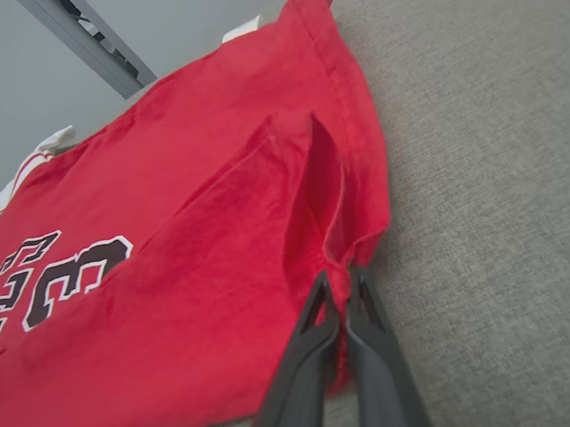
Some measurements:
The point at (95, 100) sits 69.5cm from the camera.
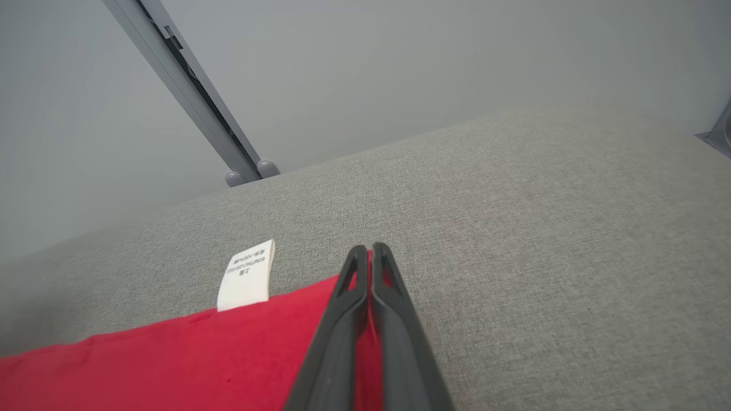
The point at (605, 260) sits 15.1cm from the camera.
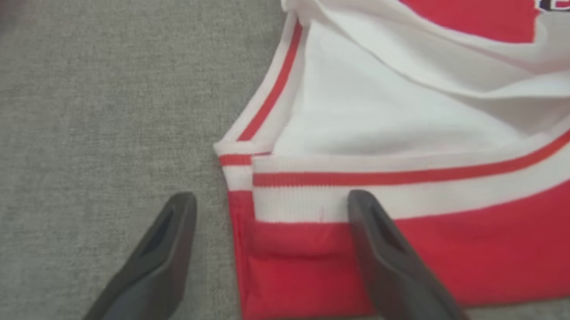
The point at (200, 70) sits 14.6cm from the camera.
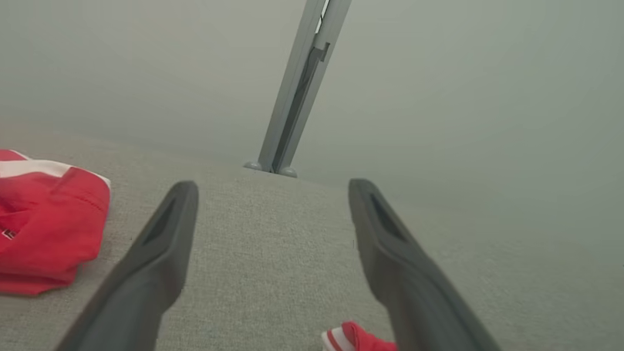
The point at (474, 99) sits 77.7cm from the camera.
